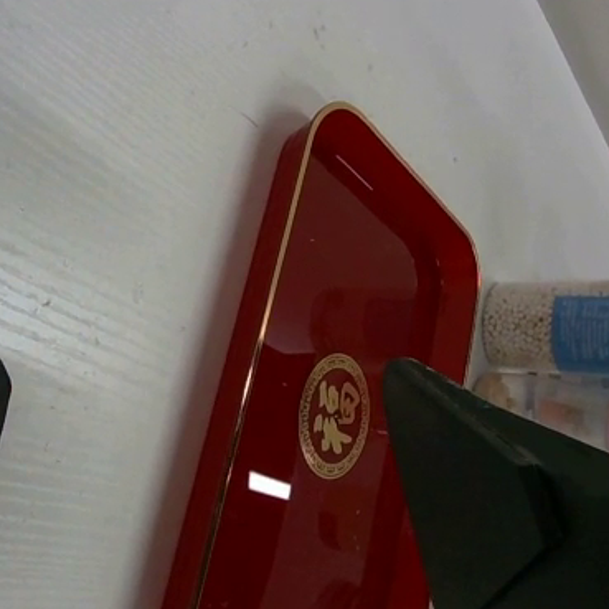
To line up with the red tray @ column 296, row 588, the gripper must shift right.
